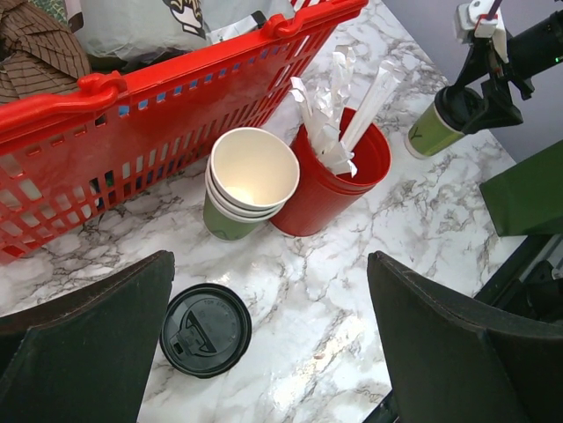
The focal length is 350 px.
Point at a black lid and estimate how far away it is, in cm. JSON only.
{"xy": [206, 334], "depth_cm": 35.5}
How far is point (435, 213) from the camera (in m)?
0.595
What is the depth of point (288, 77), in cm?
41.6
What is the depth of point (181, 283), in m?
0.403
